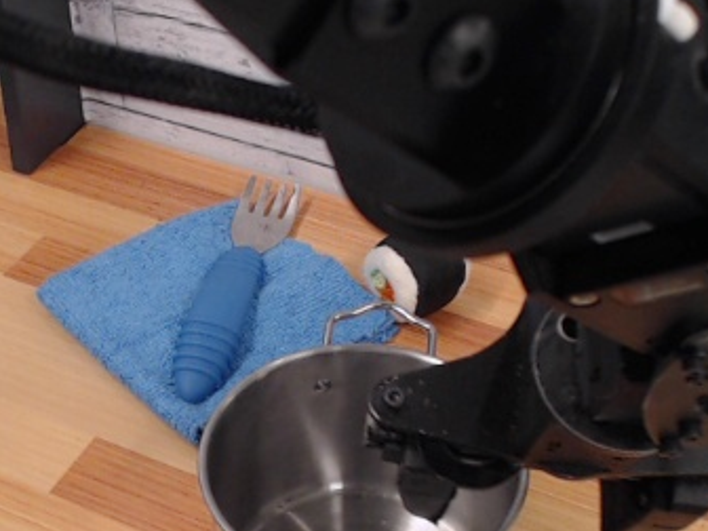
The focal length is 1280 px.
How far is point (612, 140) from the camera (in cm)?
14.5
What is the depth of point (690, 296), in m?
0.19
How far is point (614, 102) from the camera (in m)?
0.15
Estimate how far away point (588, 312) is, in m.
0.20
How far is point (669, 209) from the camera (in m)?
0.18
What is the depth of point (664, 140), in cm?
16.0
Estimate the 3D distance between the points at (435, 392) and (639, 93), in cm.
17.9
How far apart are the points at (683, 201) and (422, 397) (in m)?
0.15
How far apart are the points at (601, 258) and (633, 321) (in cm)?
1.3
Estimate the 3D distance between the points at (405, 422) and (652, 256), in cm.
13.4
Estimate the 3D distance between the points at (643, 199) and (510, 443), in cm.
14.9
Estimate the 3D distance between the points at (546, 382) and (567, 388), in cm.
0.5
